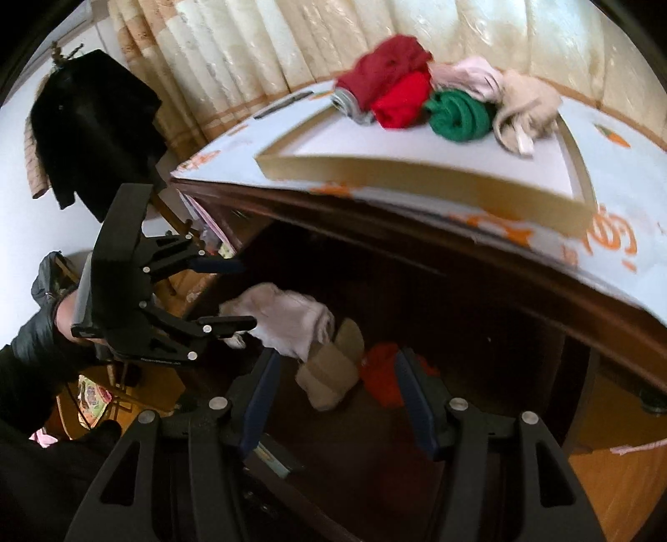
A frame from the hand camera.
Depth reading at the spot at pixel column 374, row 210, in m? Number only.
0.179
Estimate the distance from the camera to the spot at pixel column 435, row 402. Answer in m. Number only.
0.075
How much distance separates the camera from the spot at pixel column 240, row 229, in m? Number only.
0.585
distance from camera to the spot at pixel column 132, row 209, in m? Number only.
0.118
